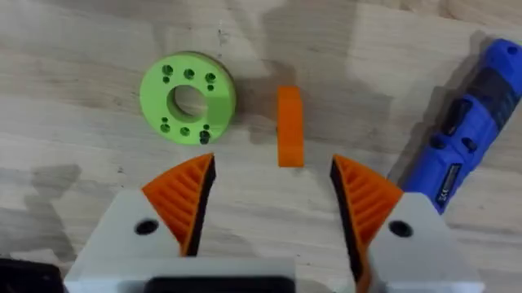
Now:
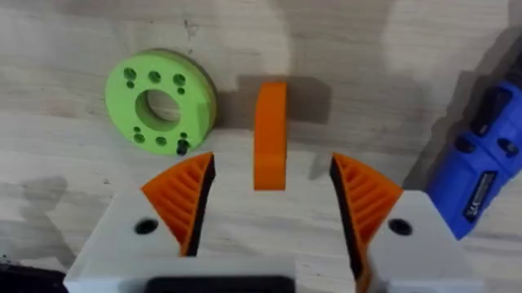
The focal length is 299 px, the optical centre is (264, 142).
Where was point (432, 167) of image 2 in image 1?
[410, 164]
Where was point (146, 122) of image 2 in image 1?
[173, 114]
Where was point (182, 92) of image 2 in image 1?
[211, 88]
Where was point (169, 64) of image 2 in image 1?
[203, 64]
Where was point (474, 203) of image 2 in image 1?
[444, 190]
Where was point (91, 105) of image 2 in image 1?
[120, 97]
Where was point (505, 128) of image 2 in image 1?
[467, 129]
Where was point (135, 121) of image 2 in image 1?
[165, 112]
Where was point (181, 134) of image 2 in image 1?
[204, 126]
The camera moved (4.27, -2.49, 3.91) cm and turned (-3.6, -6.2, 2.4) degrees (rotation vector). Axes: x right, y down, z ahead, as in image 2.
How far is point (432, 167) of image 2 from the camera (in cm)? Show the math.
Match in image 1: (410, 164)
Lens distortion: small
Without the rotation = (410, 164) rotated by (3.6, 6.2, -2.4) degrees = (453, 139)
Disparity in y = 139 - 167 = -28 px
Pixels from centre = 139 - 142 = -3 px
Depth = (focal length * move down - pixels from centre * move ahead) / disparity = (299 * (-2.49) - (-3) * 3.91) / (-28) = (-744.51 - (-11.73)) / (-28) = -732.78 / (-28) = 26.2 cm
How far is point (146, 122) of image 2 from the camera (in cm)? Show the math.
Match in image 1: (173, 114)
Lens distortion: small
Without the rotation = (173, 114) rotated by (3.6, 6.2, -2.4) degrees = (205, 99)
Disparity in x = 205 - 146 = 59 px
Pixels from centre = 205 - 264 = -59 px
Depth = (focal length * move right - pixels from centre * move ahead) / disparity = (299 * 4.27 - (-59) * 3.91) / 59 = (1276.73 - (-230.69)) / 59 = 1507.42 / 59 = 25.5 cm
